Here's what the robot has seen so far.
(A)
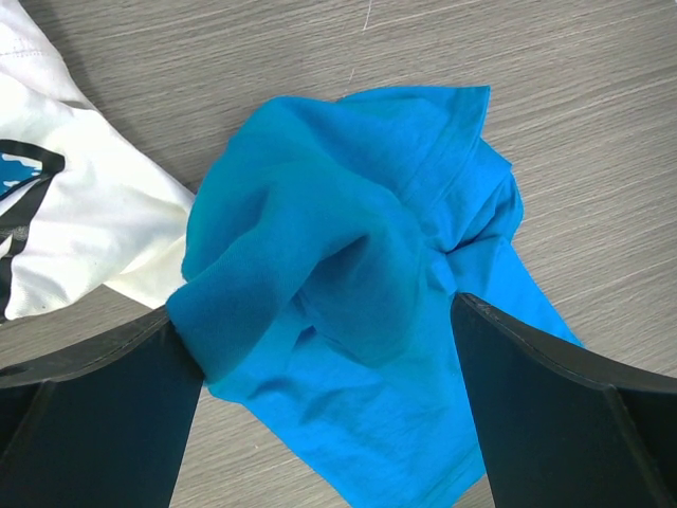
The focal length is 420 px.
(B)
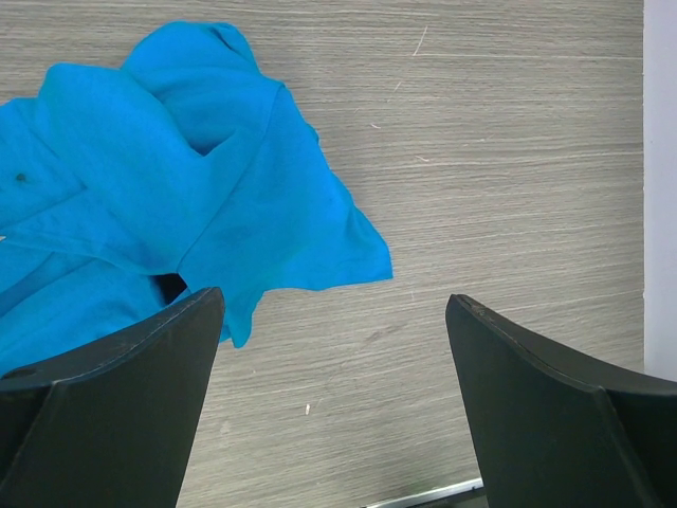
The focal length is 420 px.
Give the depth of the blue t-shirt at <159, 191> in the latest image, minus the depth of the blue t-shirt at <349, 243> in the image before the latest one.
8.2 cm
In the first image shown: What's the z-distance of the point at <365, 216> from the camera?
about 15.3 cm
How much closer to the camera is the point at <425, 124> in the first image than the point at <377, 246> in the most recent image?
7.8 cm
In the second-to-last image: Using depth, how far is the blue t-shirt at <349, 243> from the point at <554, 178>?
about 22.5 cm
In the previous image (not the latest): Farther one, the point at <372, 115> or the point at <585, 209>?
the point at <585, 209>
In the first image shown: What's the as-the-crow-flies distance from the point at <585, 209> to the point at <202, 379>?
about 30.0 cm
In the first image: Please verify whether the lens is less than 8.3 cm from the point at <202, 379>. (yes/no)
no
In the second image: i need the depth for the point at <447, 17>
about 34.2 cm
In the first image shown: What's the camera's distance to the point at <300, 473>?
about 28.6 cm
